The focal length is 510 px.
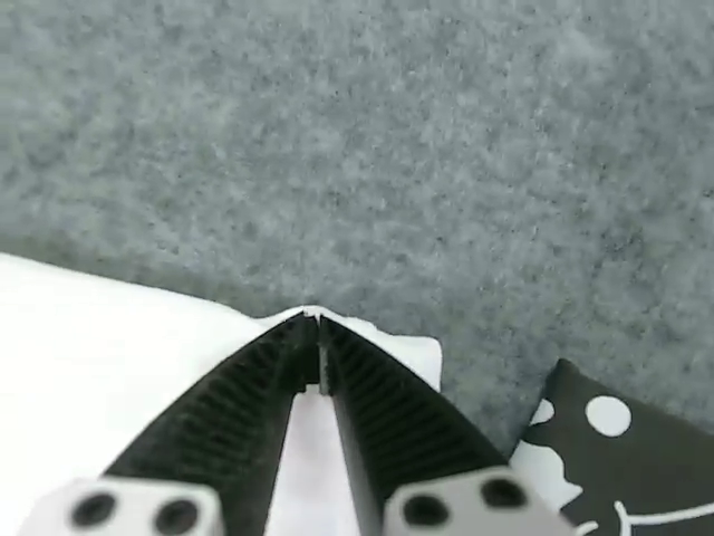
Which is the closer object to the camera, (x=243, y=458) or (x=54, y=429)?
(x=243, y=458)

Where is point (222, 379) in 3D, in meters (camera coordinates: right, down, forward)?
(-0.026, 0.024, 0.103)

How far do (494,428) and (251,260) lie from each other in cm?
8.4

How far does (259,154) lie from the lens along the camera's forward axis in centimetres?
12.9

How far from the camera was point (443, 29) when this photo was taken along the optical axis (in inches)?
5.24

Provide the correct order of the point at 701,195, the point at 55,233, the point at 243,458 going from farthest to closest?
the point at 701,195 → the point at 55,233 → the point at 243,458

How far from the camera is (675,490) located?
0.136 meters

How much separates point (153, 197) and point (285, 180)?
3.3 cm

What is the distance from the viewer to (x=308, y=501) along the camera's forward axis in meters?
0.136

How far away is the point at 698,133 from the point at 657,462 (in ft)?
0.307

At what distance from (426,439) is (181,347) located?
0.226 feet

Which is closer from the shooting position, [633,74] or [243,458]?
[243,458]

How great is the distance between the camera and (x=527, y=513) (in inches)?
2.85

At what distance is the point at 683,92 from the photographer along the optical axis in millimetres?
145

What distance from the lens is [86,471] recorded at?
0.417 feet

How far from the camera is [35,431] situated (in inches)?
4.93

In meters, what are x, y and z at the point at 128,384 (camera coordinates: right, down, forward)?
(-0.056, 0.031, 0.128)
